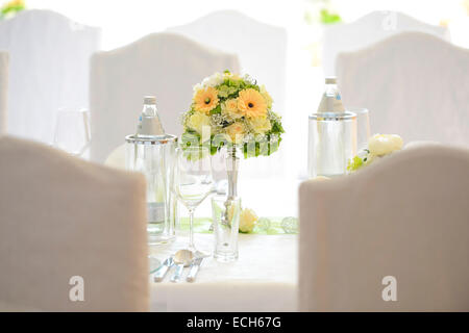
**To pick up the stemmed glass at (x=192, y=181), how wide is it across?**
8 cm

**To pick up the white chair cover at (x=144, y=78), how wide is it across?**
44 cm

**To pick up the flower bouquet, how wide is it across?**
22 cm

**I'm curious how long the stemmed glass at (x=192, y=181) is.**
22 cm

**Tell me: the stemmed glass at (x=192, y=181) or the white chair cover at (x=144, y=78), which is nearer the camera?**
the stemmed glass

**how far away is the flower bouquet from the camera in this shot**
216 cm

